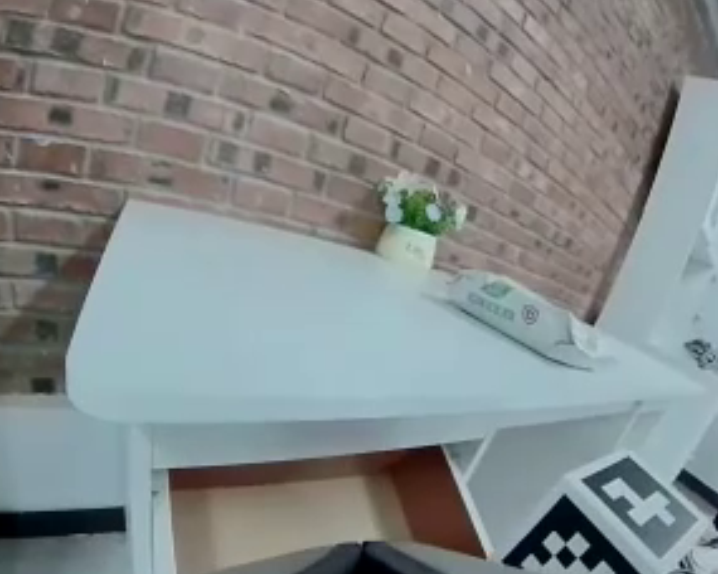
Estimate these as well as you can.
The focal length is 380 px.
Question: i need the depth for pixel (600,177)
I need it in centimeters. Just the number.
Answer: 127.1

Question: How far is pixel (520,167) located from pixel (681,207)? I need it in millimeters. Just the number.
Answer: 865

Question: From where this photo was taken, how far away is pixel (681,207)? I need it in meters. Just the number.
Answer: 1.286

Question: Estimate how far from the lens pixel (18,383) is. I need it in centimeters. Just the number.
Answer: 54.5

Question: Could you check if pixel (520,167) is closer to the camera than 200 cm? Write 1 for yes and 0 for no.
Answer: 1

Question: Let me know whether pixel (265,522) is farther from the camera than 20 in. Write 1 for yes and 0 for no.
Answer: 0

